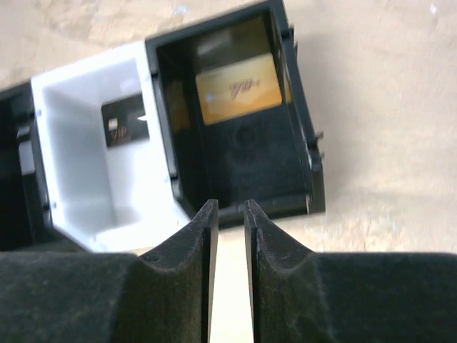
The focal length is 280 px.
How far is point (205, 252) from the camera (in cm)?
9.9
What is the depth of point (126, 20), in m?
0.330
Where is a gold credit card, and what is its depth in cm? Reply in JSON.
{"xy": [240, 88], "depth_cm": 29.6}
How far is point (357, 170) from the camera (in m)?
0.274
